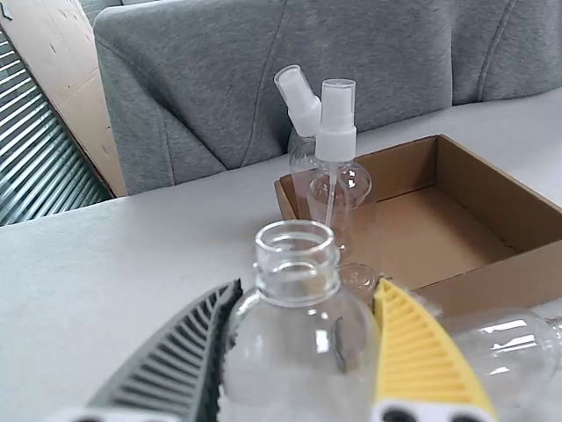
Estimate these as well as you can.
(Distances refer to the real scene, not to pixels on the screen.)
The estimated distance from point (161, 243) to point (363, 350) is 32 centimeters.
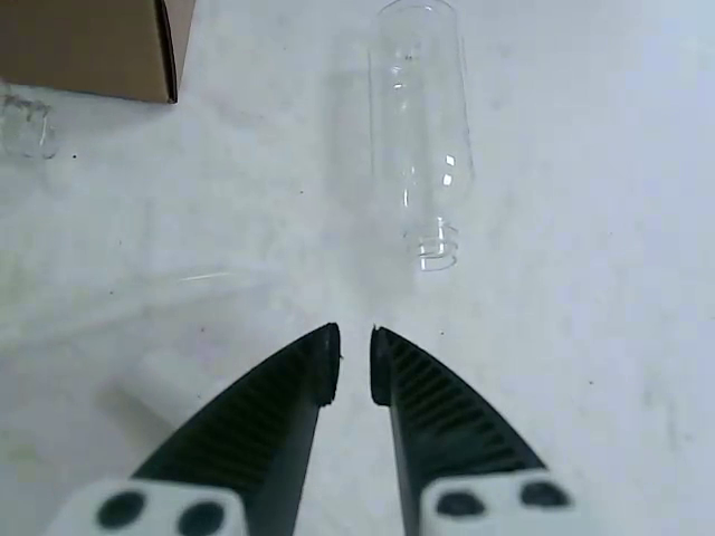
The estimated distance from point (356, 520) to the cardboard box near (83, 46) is 20 centimeters.
